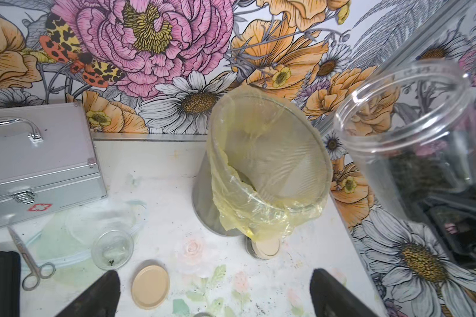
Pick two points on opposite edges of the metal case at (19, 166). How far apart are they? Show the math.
Real span ≈ 21.1 cm
Edge pixels: (14, 108), (25, 219)
Span in the image = √((25 − 14)² + (219 − 108)²) = 112 px
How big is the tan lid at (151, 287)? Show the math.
Real span ≈ 7.7 cm
Edge pixels: (132, 287), (169, 287)
Span in the image = 169 − 132 = 37 px
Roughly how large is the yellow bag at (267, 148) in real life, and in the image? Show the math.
Real span ≈ 29.9 cm
Edge pixels: (260, 90), (279, 237)
Span in the image = √((279 − 260)² + (237 − 90)²) = 148 px
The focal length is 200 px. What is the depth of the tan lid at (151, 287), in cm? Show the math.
Distance = focal length × real span / span in the image = 200 × 7.7 / 37 = 41.6 cm
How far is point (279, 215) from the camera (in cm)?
30.4
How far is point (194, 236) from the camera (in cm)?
52.8
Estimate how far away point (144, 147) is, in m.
0.611
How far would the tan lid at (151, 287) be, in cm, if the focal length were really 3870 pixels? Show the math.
Distance = focal length × real span / span in the image = 3870 × 7.7 / 37 = 805.4 cm
